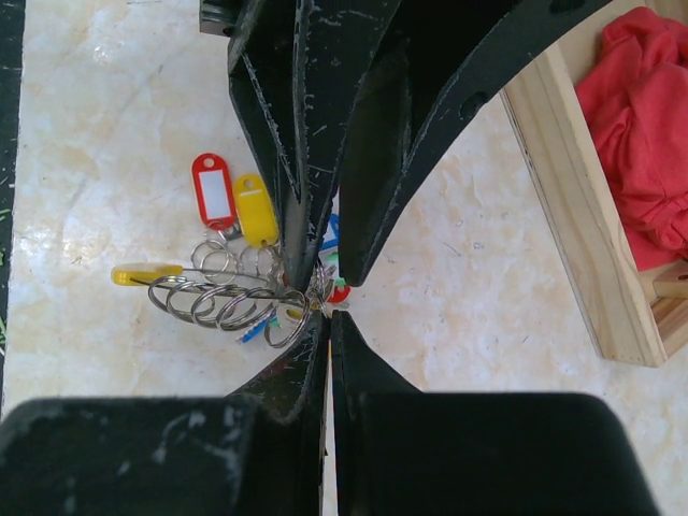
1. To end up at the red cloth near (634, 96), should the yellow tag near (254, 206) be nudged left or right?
Right.
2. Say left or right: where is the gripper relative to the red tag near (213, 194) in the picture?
Right.
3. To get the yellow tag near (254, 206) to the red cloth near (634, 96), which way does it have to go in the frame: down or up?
Up.
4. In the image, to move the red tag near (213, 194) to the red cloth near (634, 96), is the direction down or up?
Up.
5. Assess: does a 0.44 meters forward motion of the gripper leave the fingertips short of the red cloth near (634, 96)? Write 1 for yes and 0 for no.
0
